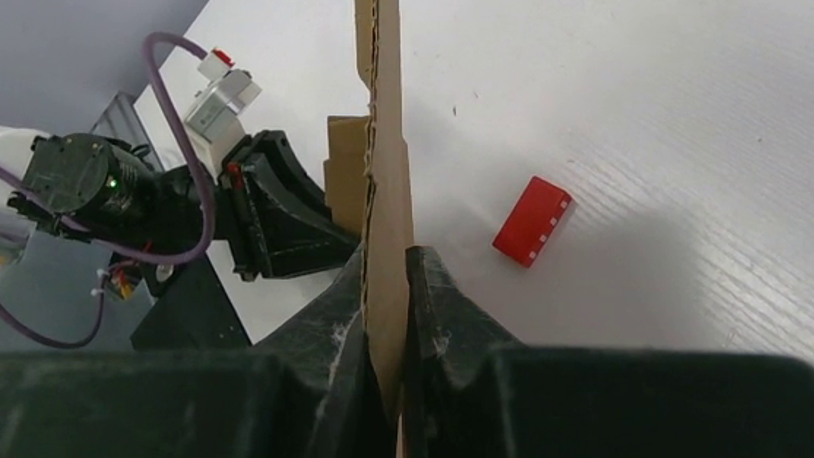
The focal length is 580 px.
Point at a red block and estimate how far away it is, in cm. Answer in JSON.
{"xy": [531, 220], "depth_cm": 39.4}
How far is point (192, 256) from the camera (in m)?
0.437
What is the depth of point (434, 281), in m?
0.109
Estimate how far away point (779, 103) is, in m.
0.342
